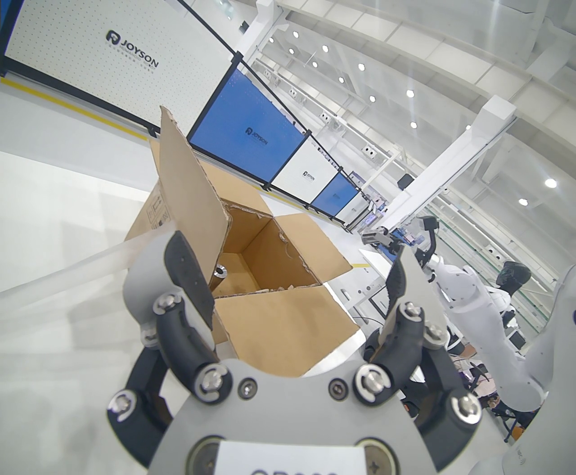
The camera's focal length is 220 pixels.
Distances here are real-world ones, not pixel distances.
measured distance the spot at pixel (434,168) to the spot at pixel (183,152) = 6.8 m.
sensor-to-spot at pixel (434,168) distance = 5.6 m.
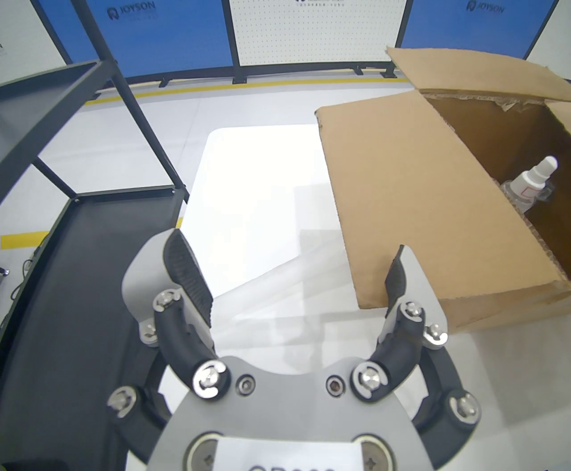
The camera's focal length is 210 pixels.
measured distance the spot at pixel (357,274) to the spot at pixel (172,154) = 1.6 m.
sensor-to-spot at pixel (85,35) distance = 1.6 m.
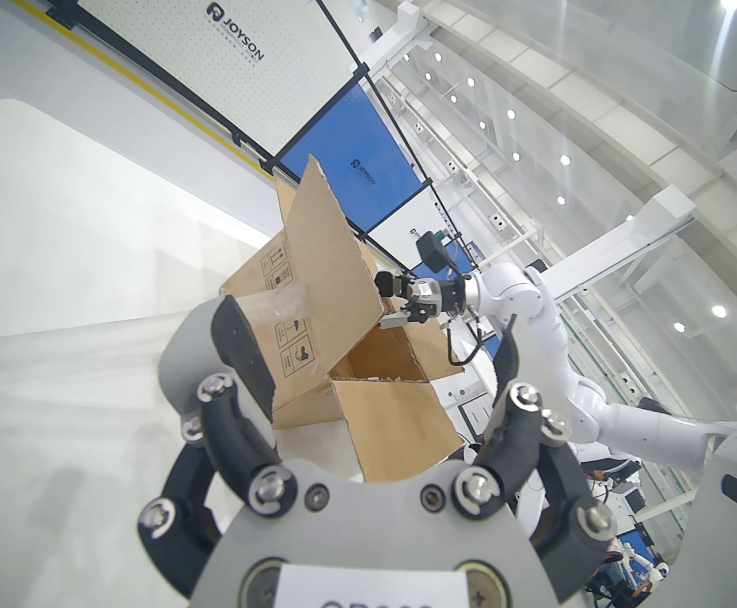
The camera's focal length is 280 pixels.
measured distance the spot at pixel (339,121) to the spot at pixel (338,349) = 2.6 m.
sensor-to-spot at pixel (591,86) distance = 5.4 m.
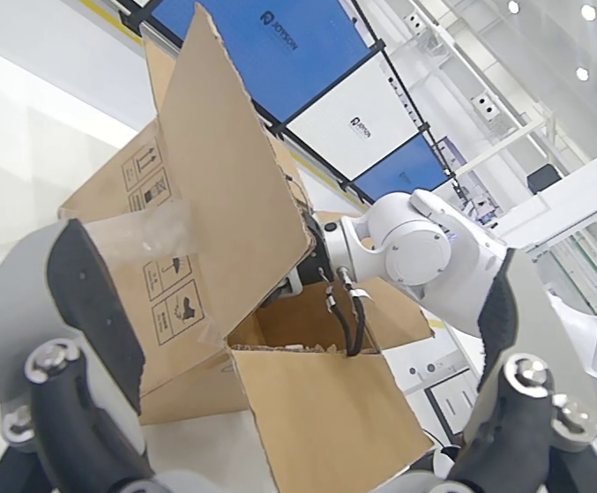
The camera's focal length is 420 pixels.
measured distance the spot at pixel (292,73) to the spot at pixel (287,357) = 3.1 m.
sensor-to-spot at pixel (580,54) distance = 6.1 m.
